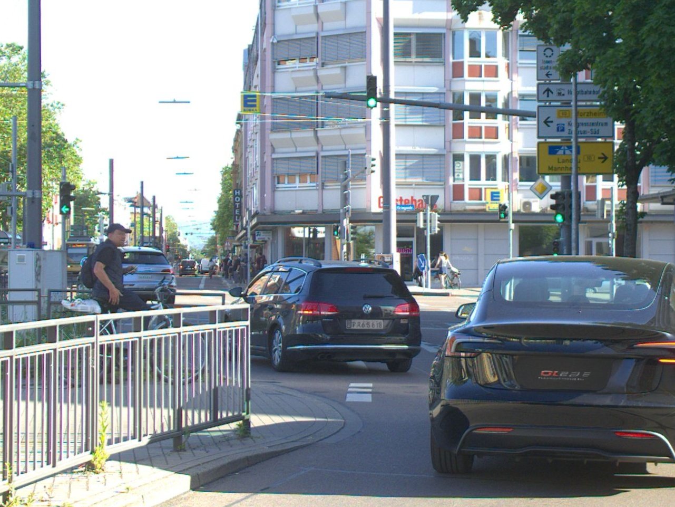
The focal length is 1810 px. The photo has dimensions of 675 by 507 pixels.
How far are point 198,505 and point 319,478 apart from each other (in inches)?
57.6

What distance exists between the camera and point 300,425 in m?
15.0

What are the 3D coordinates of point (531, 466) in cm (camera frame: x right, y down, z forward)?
(116, 126, 1074)

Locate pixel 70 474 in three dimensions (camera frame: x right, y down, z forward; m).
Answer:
(-1.53, 1.25, 10.32)

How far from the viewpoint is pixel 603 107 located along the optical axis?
150 ft

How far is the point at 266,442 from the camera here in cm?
1353

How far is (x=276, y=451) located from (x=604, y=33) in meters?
19.5

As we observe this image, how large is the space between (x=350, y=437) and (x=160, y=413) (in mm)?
2923

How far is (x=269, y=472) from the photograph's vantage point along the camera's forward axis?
1195cm

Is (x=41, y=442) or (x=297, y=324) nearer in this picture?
(x=41, y=442)

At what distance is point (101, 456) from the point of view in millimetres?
10844

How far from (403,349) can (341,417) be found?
595 cm

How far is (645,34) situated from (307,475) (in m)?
15.3

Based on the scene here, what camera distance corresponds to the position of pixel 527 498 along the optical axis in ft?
36.4

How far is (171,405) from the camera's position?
12.0 meters

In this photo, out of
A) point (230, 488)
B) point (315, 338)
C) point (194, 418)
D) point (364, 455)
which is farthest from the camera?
point (315, 338)

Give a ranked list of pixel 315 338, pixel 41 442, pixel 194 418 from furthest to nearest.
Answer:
1. pixel 315 338
2. pixel 194 418
3. pixel 41 442

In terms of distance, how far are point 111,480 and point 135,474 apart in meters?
0.39

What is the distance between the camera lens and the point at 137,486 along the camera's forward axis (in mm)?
10500

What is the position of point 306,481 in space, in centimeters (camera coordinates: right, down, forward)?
(-20, 148, 1179)

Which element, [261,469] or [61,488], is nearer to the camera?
[61,488]

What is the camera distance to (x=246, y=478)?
37.8ft

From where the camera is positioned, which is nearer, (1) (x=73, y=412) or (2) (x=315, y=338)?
(1) (x=73, y=412)
